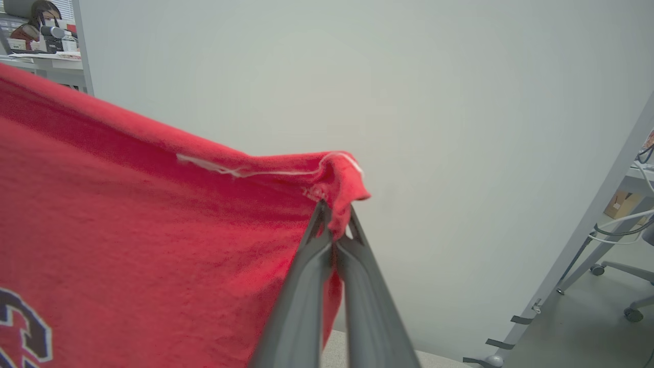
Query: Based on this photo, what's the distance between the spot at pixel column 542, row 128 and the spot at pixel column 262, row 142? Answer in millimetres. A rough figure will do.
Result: about 495 millimeters
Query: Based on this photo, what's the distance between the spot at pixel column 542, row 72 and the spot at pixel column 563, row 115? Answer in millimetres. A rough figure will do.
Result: about 73 millimeters
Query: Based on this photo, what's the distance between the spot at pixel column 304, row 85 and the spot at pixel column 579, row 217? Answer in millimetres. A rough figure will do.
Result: about 537 millimeters
